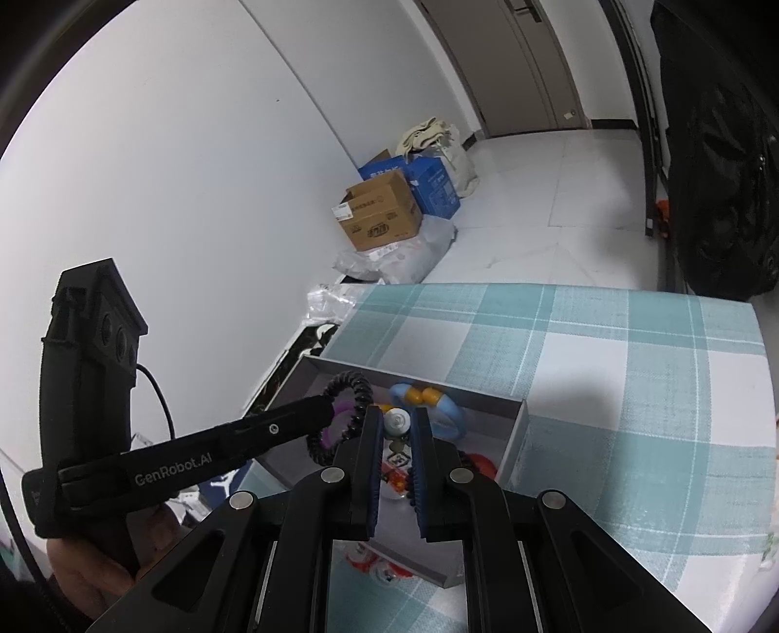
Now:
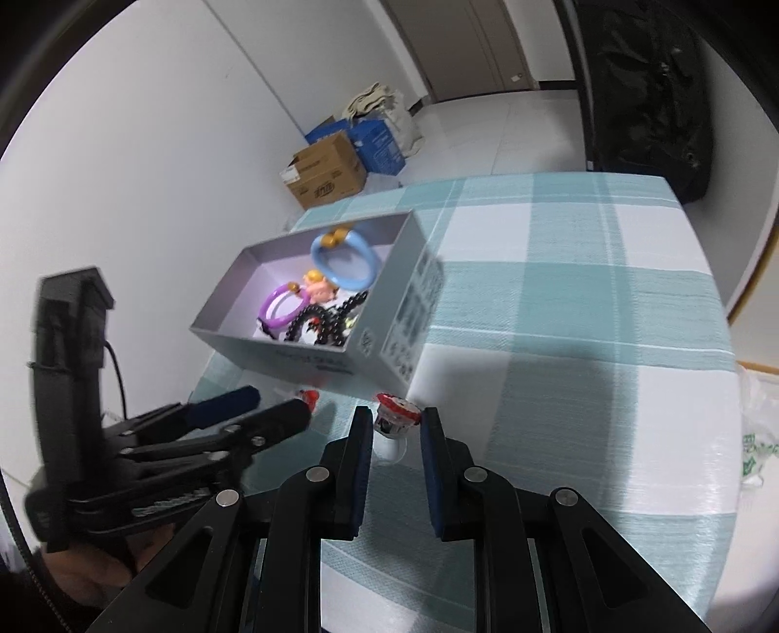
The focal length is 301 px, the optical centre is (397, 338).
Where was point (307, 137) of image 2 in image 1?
[361, 170]
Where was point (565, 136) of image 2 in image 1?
[621, 184]
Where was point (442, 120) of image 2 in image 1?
[496, 157]
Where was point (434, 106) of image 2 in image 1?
[487, 142]
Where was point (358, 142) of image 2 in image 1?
[414, 181]
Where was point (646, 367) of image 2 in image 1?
[693, 555]
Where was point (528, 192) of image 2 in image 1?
[625, 324]
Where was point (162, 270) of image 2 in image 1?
[204, 301]
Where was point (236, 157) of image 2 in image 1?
[286, 188]
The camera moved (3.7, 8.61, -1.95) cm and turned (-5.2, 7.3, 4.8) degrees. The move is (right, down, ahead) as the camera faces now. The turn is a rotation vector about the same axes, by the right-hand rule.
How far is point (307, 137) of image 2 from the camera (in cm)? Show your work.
In image 1: (361, 170)
Lens distortion: too large to triangulate
Estimated depth ≈ 109.2 cm
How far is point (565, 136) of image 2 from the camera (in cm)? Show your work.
In image 1: (621, 184)
Lens distortion: too large to triangulate
Estimated depth ≈ 97.8 cm
